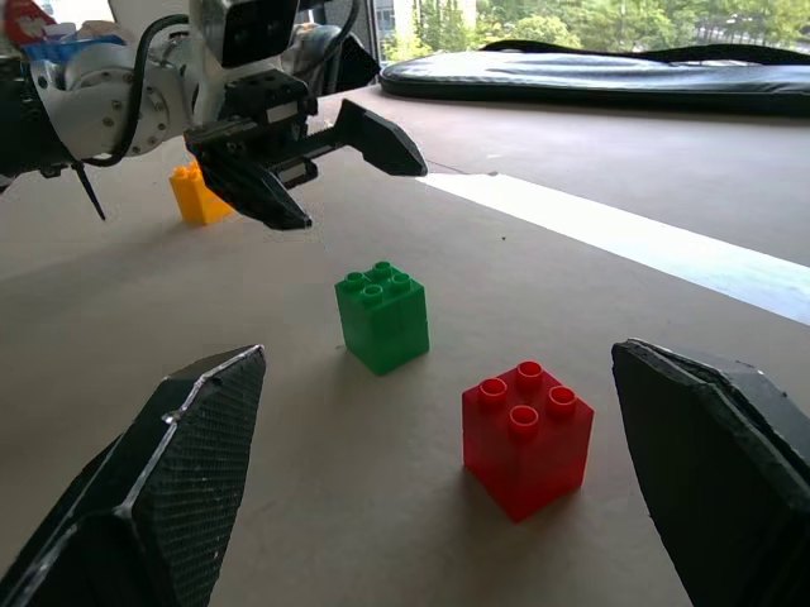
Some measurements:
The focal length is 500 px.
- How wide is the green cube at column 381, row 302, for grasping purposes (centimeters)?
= 4.2
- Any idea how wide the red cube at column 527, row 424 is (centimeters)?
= 4.8
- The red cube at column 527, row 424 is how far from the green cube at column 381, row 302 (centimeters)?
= 9.7
